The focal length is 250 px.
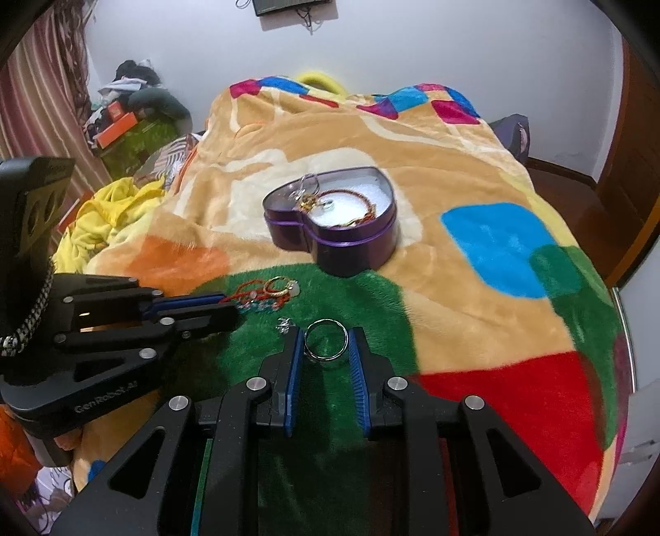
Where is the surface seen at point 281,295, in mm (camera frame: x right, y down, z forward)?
(-25, 14, 161)

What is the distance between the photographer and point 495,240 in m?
0.156

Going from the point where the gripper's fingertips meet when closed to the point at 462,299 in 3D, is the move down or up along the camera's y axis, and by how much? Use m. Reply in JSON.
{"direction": "up", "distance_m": 0.021}

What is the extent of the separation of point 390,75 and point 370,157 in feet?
4.077

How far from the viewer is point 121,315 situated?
11.9cm

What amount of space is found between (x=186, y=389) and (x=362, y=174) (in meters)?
0.209

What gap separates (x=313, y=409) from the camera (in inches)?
4.37

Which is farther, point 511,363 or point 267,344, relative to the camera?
point 267,344

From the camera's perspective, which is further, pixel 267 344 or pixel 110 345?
pixel 267 344

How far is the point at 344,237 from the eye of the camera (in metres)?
0.143

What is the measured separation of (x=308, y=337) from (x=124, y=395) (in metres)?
0.099

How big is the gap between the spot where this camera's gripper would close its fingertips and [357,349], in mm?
34

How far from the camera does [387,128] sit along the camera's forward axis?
28.8cm

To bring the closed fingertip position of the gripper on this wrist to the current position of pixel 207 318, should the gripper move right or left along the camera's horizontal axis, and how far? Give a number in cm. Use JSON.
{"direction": "left", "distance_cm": 6.5}

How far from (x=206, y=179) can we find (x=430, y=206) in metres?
0.260

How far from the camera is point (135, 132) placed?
3.550ft

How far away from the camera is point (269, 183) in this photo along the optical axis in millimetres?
262

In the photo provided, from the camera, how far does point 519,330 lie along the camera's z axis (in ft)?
0.345

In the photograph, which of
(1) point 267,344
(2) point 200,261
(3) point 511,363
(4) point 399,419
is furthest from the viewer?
(2) point 200,261

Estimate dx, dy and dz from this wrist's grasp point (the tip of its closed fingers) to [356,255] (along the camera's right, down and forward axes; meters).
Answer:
(0.019, -0.047, 0.018)

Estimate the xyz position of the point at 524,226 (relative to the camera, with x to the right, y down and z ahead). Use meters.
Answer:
(0.169, -0.038, 0.160)

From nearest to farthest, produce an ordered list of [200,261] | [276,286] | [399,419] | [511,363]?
[399,419] → [511,363] → [276,286] → [200,261]

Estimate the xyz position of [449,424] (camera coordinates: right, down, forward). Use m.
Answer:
(0.038, 0.046, 0.060)

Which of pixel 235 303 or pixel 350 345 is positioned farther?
pixel 235 303

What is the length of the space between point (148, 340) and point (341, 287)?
0.112 meters

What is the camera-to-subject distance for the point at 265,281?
0.174 metres

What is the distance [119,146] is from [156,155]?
0.507m
